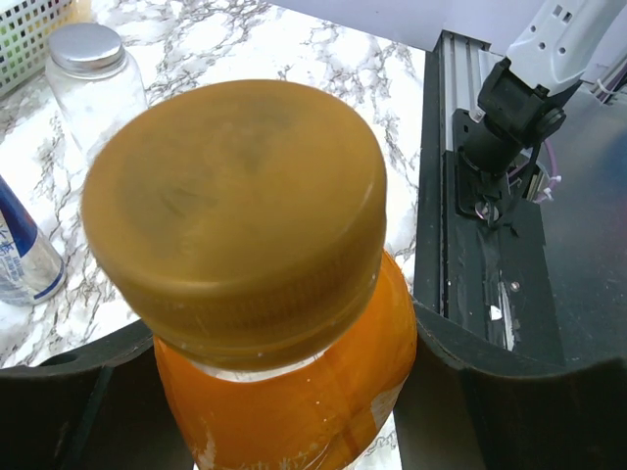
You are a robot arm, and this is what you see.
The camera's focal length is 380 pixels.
| point <105, 133> depth | 34.4 cm. |
| point-to-point distance point <105, 133>–point <510, 228> | 44.9 cm. |
| point <392, 433> distance to camera | 31.5 cm. |
